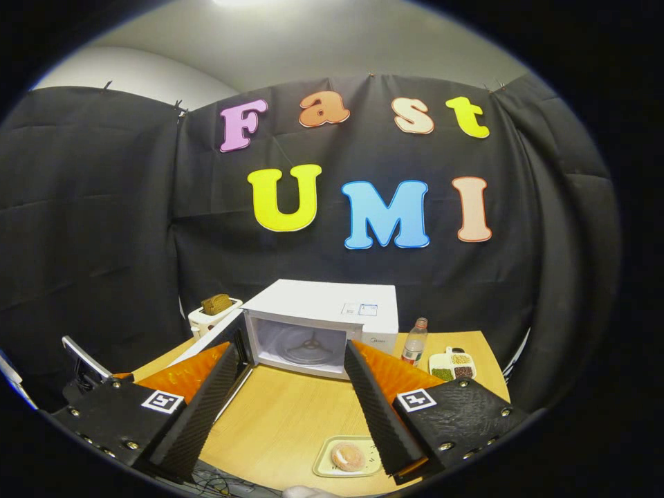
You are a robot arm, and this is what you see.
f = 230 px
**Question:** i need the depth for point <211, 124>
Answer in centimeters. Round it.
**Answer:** Maybe 89 centimeters.

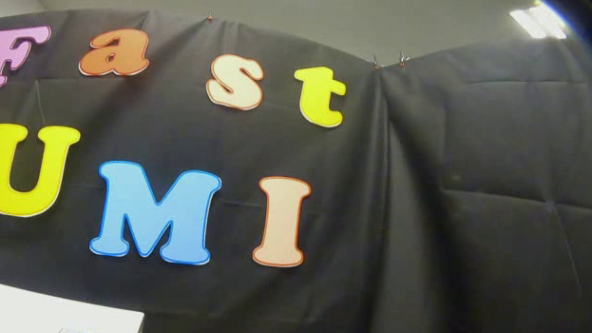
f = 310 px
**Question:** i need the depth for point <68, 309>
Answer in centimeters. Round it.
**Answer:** Maybe 42 centimeters.

